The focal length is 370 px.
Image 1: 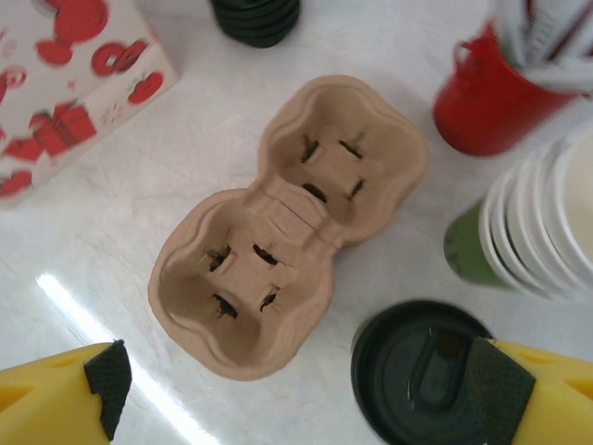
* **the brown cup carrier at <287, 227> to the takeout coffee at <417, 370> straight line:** 11.2 centimeters
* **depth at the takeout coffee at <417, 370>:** 19.7 centimeters
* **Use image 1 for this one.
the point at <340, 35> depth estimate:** 37.5 centimeters
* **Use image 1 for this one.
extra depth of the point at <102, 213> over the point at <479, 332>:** 14.2 centimeters
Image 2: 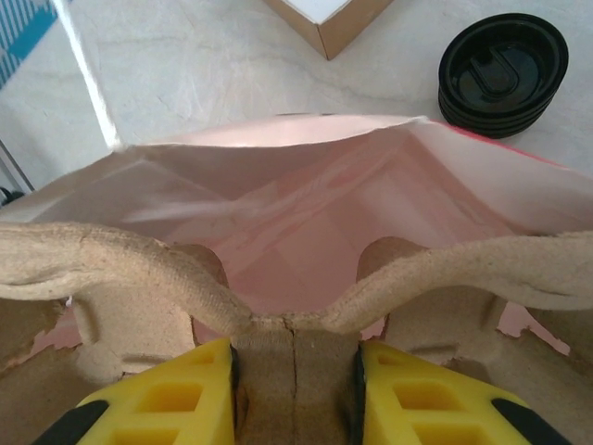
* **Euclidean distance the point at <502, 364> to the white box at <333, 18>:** 33.0 centimeters
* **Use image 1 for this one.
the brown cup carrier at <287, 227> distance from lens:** 23.4 centimeters
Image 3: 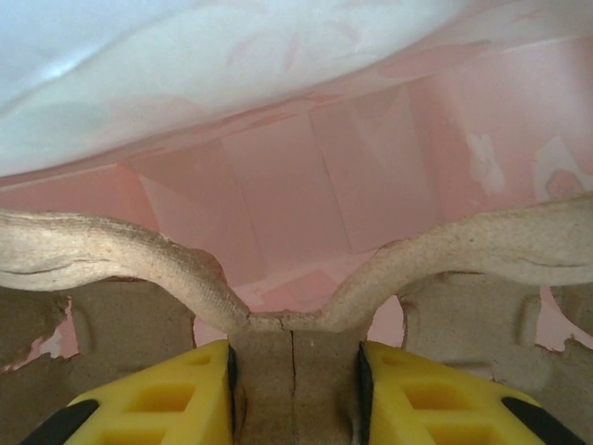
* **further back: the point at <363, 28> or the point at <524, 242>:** The point at <363, 28>
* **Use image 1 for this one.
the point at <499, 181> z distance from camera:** 22.3 centimeters
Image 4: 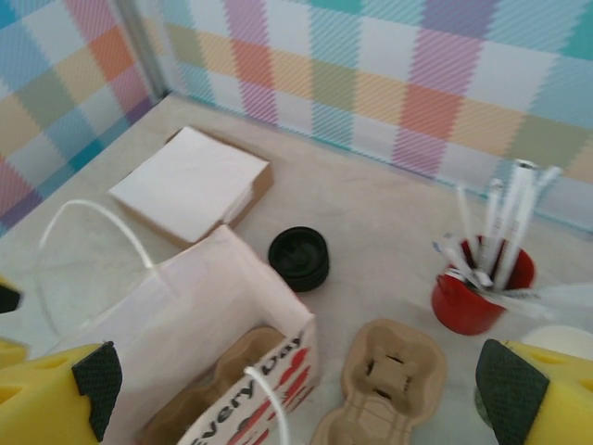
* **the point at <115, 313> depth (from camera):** 29.0 centimeters
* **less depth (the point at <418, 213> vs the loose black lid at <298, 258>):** The loose black lid at <298, 258>
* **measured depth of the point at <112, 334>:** 29.8 centimeters
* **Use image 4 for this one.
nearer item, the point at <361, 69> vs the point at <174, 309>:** The point at <174, 309>
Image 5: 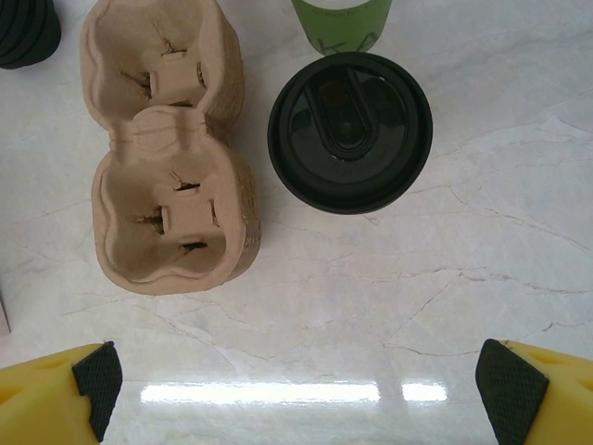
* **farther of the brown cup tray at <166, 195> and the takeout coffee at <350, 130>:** The brown cup tray
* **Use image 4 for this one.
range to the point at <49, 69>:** 68.4 centimeters
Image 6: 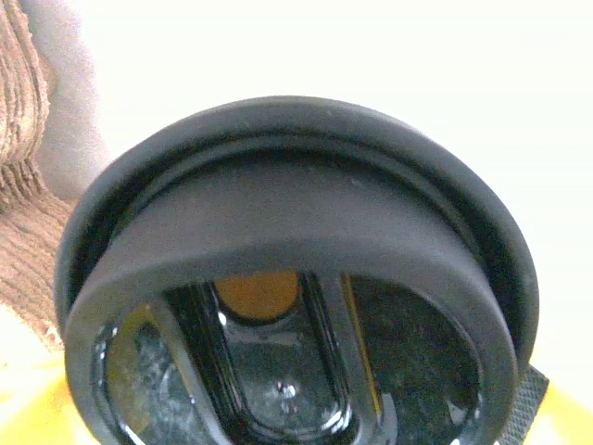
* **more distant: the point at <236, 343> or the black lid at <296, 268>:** The point at <236, 343>
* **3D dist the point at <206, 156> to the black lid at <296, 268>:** 2.8 centimeters
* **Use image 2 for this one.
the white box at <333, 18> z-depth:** 33.8 centimeters
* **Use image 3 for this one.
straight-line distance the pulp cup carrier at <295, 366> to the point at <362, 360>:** 1.5 centimeters
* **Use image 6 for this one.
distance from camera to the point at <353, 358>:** 6.3 centimeters
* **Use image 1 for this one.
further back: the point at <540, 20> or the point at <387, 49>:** The point at <387, 49>
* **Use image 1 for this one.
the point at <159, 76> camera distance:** 34.3 centimeters
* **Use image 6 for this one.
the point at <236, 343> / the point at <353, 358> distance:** 2.3 centimeters
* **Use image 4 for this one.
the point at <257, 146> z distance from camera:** 75.4 centimeters
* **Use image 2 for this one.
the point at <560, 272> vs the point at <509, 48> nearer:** The point at <560, 272>
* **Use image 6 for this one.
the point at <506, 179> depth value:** 16.3 centimeters
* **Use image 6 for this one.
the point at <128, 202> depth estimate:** 6.9 centimeters
